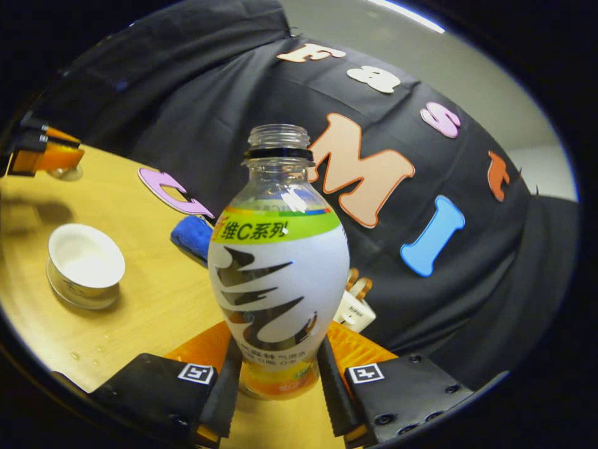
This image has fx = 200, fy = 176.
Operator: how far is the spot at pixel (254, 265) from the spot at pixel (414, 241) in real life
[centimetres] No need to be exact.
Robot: 70 cm
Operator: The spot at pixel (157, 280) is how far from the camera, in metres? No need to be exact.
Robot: 0.26 m
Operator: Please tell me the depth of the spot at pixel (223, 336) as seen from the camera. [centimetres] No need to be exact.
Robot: 10 cm
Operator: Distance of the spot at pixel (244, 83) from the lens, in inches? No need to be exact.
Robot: 30 in
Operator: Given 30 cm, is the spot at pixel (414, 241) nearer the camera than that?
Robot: No
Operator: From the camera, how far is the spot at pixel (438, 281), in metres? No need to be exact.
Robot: 0.57 m
